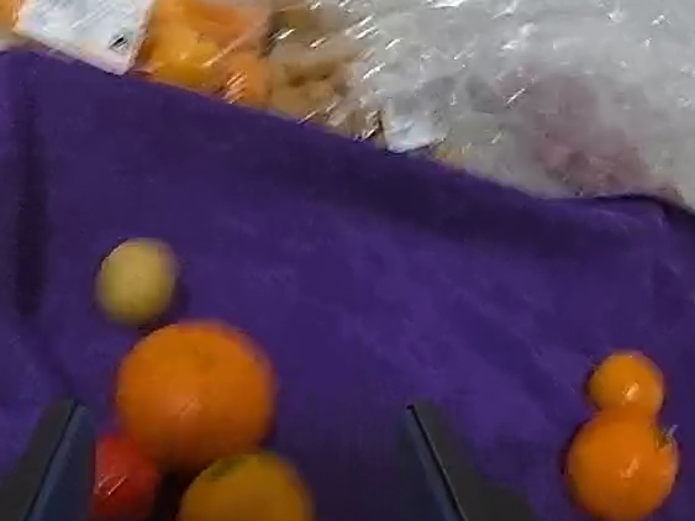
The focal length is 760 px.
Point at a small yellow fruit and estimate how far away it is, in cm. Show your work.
Position in the image: (136, 279)
Edges: (130, 325), (142, 240)
Size in the image = sqrt((142 - 130)^2 + (325 - 240)^2) = 86 px
Actual size: about 2.6 cm
Distance from the camera = focal length * actual size / size in the image = 760 * 2.6 / 86 = 23.0 cm
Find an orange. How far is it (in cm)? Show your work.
Position in the image: (191, 390)
Edges: (117, 423), (269, 364)
Size in the image = sqrt((269 - 117)^2 + (423 - 364)^2) = 163 px
Actual size: about 4.3 cm
Distance from the camera = focal length * actual size / size in the image = 760 * 4.3 / 163 = 20.0 cm
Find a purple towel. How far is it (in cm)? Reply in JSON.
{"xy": [383, 279], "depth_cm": 29.7}
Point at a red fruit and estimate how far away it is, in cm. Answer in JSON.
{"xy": [122, 474], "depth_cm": 17.1}
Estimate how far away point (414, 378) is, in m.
0.26
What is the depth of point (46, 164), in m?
0.25
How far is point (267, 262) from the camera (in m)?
0.28
